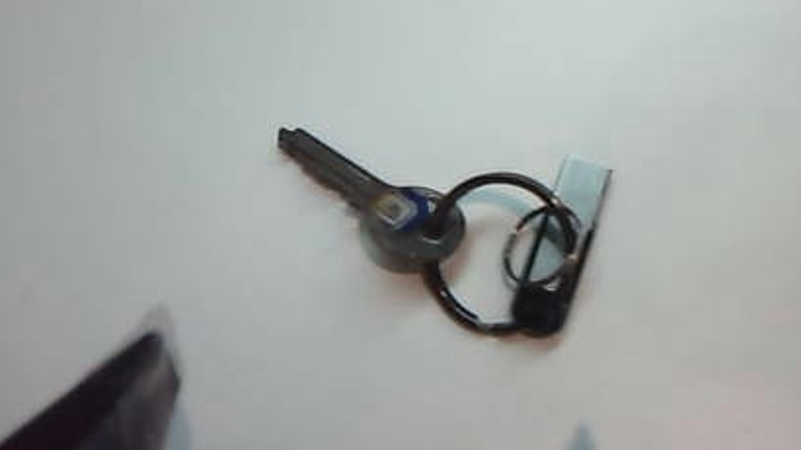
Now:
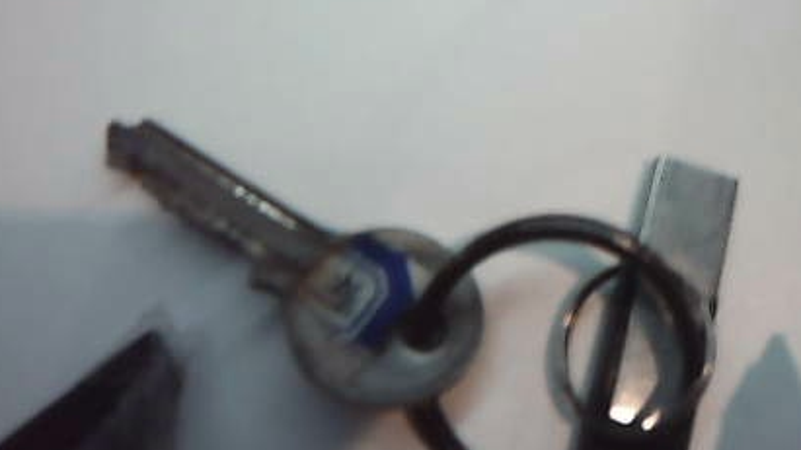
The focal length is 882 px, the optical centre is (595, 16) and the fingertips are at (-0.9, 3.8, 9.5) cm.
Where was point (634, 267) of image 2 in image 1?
[547, 208]
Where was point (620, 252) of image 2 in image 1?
[538, 193]
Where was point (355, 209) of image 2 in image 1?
[403, 177]
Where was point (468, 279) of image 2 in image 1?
[458, 208]
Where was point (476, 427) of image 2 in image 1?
[460, 289]
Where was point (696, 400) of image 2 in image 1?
[575, 275]
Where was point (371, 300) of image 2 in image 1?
[407, 215]
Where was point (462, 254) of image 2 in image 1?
[455, 190]
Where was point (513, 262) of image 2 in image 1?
[483, 208]
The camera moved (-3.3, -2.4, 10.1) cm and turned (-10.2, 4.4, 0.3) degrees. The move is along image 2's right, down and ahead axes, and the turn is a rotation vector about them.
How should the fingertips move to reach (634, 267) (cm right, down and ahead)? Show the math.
Same point in image 1: (547, 208)
Lens distortion: small
With the camera's turn undone = (547, 208) rotated by (10.2, -4.4, -0.3) degrees = (481, 49)
Disparity in y = 49 − 267 = -218 px
Pixels from centre = 49 − 16 = 33 px
Depth = (focal length × move down − pixels from centre × move ahead) / disparity = (882 × (-2.4) − 33 × 10.1) / (-218) = (-2116.8 − 333.3) / (-218) = -2450.1 / (-218) = 11.2 cm
Right of the camera = (x − centre x) × depth / focal length = (634 − 595) × 11.2 / 882 = 0.5 cm
Down from the camera = (y − centre y) × depth / focal length = (267 − 16) × 11.2 / 882 = 3.2 cm
Offset = (right, down, depth) − fingertips = (0.5, 3.2, 11.2) − (-0.9, 3.8, 9.5) = (1.4, -0.6, 1.7) cm
Between the fingers? no
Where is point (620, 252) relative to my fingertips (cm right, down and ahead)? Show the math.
Same point in image 1: (538, 193)
Lens distortion: small
With the camera's turn undone = (538, 193) rotated by (10.2, -4.4, -0.3) degrees = (472, 35)
Disparity in y = 35 − 252 = -217 px
Pixels from centre = 35 − 16 = 19 px
Depth = (focal length × move down − pixels from centre × move ahead) / disparity = (882 × (-2.4) − 19 × 10.1) / (-217) = (-2116.8 − 191.9) / (-217) = -2308.7 / (-217) = 10.6 cm
Right of the camera = (x − centre x) × depth / focal length = (620 − 595) × 10.6 / 882 = 0.3 cm
Down from the camera = (y − centre y) × depth / focal length = (252 − 16) × 10.6 / 882 = 2.8 cm
Offset = (right, down, depth) − fingertips = (0.3, 2.8, 10.6) − (-0.9, 3.8, 9.5) = (1.2, -1.0, 1.1) cm
Between the fingers? maybe
